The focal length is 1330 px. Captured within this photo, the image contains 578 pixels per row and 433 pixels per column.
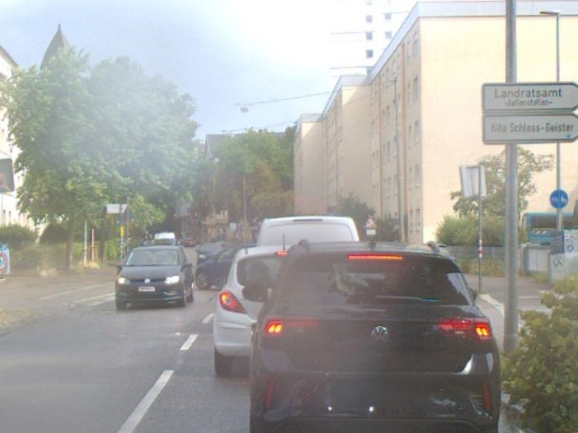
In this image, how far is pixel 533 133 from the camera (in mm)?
16784

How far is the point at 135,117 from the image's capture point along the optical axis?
65.8 meters

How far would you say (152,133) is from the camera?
6742cm

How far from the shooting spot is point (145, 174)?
66930 millimetres

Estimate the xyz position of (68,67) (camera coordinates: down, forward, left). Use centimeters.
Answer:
(-691, 6492, 1076)

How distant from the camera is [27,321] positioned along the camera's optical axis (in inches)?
1040

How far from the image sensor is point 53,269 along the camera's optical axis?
64759 mm

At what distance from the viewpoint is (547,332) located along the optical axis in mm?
10958

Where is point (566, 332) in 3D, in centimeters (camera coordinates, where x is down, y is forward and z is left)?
(92, 1097, -228)

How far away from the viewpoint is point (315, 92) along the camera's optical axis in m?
16.9

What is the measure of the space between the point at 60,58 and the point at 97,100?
8.76 feet

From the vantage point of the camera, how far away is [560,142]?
55.2 feet

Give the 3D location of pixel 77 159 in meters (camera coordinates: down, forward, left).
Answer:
(-2.65, 65.27, 10.40)
